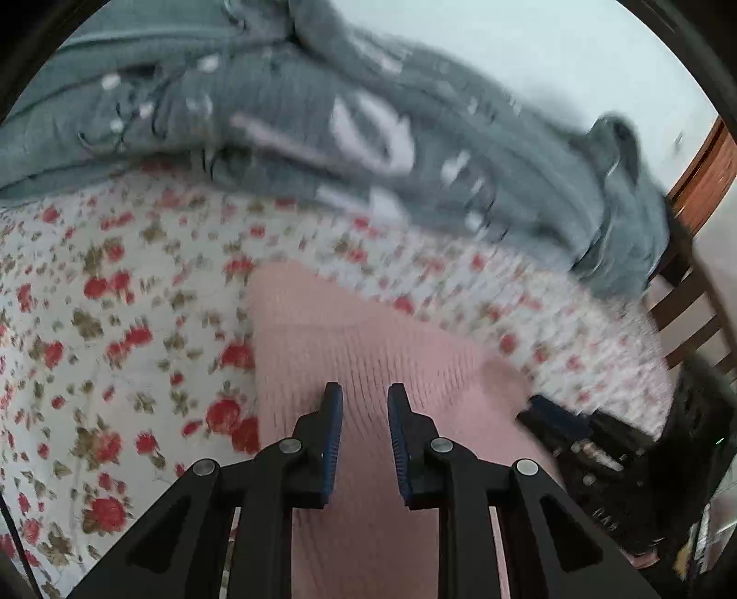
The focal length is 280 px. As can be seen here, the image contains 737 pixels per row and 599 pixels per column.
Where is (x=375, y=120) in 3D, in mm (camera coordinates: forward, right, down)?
(207, 10, -178)

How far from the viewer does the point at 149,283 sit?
0.15 metres

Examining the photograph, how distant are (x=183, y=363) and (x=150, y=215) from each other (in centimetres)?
15.1

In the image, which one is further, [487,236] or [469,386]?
[487,236]

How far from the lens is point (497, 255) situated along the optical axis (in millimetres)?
332

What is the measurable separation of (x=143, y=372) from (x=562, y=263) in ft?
1.87

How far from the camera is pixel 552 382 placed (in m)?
0.24

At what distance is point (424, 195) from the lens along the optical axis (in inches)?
10.76

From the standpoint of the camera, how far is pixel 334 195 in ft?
0.82

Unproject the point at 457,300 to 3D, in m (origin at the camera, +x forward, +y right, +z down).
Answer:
(0.256, 0.087, -0.018)

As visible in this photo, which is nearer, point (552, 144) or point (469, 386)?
point (469, 386)

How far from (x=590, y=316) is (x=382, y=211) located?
401 millimetres

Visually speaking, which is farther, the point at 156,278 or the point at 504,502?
the point at 156,278

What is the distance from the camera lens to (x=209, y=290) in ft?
0.56

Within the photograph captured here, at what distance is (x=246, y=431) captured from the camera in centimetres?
13.2

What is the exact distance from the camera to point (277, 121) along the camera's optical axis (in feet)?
0.59

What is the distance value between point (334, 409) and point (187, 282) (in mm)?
142

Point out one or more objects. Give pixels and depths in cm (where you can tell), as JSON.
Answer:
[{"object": "pink ribbed knit garment", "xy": [359, 332], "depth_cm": 15.7}, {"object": "floral sheet", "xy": [115, 323]}, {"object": "wooden chair", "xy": [691, 295]}]
